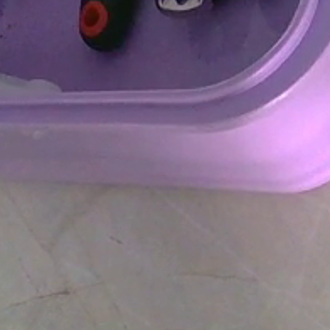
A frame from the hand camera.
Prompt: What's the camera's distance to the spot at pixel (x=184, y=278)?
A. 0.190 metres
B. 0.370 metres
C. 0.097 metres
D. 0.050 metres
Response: A

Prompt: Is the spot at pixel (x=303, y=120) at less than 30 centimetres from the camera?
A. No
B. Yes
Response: B

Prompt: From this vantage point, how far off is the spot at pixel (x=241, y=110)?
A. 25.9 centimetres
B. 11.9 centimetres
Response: B

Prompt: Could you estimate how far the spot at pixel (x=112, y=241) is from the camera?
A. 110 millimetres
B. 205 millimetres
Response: B

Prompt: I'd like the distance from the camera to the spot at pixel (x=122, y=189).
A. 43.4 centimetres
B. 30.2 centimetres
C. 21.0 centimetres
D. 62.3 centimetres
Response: C

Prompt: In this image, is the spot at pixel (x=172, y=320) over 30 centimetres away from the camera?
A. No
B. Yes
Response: A

